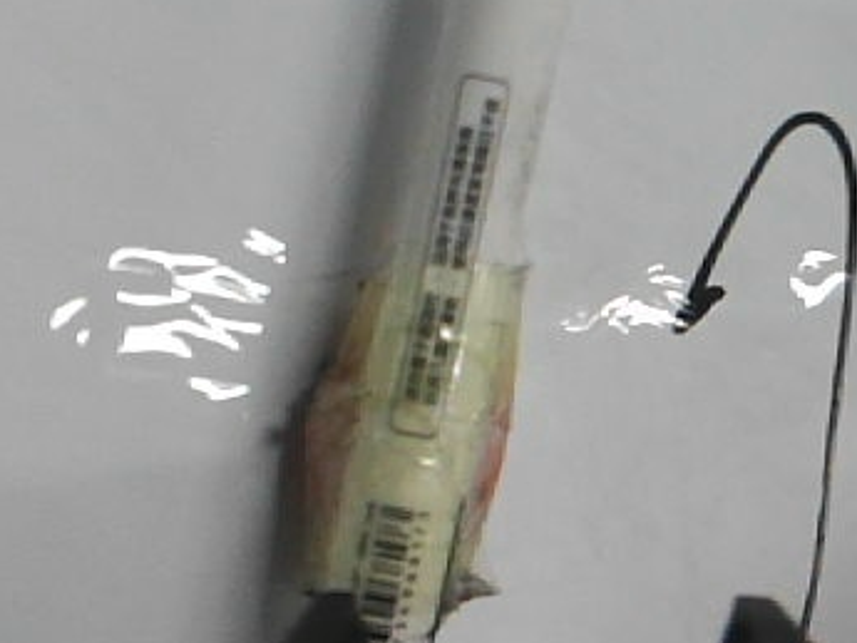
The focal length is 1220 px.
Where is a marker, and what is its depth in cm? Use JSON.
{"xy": [408, 420], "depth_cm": 15.1}
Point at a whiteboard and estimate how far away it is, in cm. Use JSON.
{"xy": [93, 35], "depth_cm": 15.0}
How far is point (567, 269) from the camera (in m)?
0.190
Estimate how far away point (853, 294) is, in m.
0.225
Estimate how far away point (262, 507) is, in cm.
16.6
